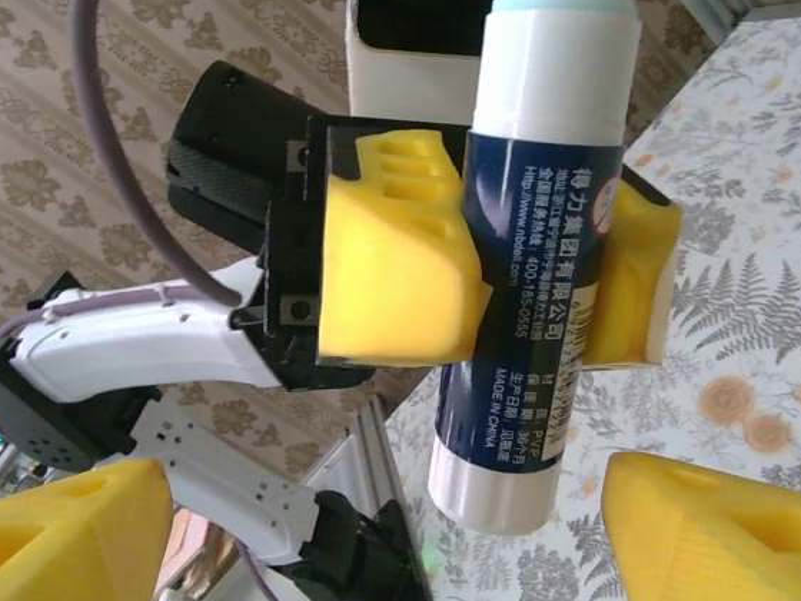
In my own camera frame, to point at the white-and-blue glue tube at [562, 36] I have to go up.
